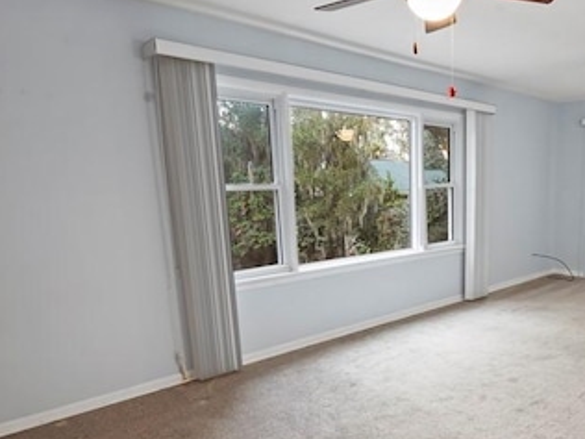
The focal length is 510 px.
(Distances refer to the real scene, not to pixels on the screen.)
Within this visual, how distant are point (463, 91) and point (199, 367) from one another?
3716 mm

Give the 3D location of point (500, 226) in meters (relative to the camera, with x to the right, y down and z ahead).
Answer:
(2.49, 0.08, 5.73)

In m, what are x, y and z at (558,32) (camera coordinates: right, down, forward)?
(1.92, -1.34, 3.54)

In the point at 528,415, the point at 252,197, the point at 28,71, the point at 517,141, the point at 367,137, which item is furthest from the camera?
the point at 517,141

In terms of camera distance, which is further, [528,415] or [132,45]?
[132,45]

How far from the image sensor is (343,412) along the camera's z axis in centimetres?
279

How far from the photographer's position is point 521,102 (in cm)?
582

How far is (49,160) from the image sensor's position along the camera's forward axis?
3.06 metres

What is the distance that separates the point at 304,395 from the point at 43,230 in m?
1.69

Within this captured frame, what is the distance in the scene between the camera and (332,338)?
420 centimetres

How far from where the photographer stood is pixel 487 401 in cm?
273

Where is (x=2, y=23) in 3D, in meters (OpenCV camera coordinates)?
(-1.35, -0.92, 2.97)

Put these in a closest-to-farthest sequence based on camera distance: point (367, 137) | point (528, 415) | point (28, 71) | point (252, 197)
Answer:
point (528, 415)
point (28, 71)
point (252, 197)
point (367, 137)

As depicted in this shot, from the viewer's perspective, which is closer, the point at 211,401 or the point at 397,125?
the point at 211,401

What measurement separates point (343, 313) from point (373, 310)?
0.37 m

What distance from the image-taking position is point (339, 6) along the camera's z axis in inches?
99.3

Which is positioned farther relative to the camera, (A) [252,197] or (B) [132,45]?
(A) [252,197]

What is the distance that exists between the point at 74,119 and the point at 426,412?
2.51 m

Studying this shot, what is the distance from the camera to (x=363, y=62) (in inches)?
171

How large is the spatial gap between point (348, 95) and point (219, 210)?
5.09 ft

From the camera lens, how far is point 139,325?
131 inches

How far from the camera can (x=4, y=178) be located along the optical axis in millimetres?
2946

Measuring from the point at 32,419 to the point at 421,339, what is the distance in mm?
2659
